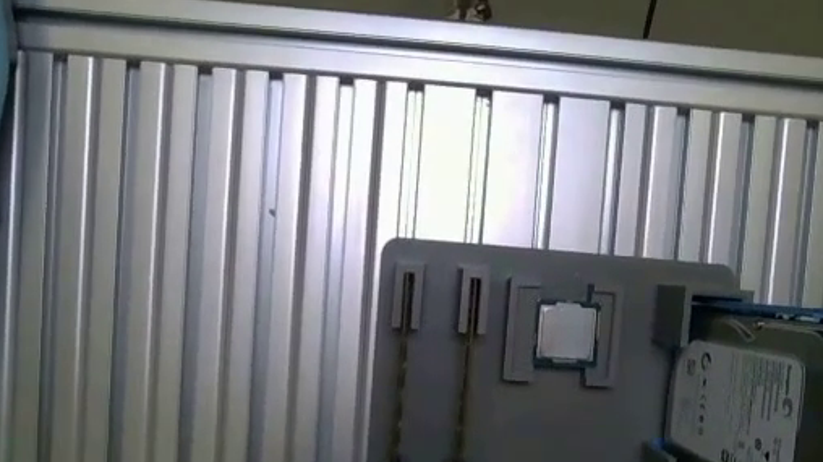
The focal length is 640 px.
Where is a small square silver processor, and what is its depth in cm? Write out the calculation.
Location: (569, 325)
Edge pixels: (564, 363), (569, 301)
Size in pixels = √((569 - 564)² + (363 - 301)²) = 62 px
Actual size ≈ 3.4 cm
Depth = focal length × actual size / size in pixels = 640 × 3.4 / 62 = 35.1 cm
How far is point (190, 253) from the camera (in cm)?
36.4
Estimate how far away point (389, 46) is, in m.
0.363
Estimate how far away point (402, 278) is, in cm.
33.8
